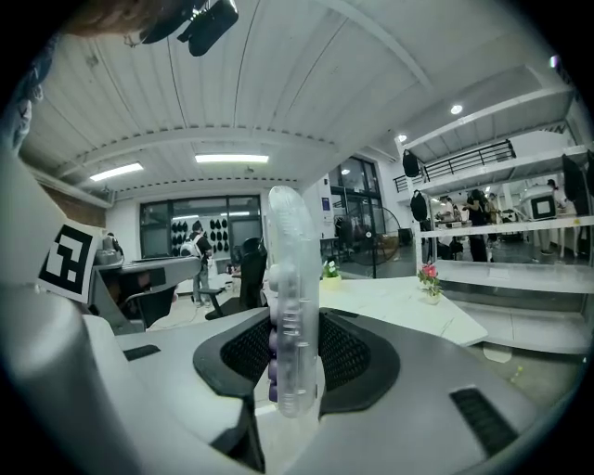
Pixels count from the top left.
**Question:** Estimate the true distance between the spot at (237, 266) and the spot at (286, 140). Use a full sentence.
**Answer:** The actual distance between the spot at (237, 266) and the spot at (286, 140) is close to 3.18 metres.

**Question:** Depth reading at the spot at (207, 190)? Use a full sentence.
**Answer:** The spot at (207, 190) lies at roughly 3.20 metres from the camera.

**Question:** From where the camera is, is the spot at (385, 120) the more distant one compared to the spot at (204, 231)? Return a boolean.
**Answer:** false

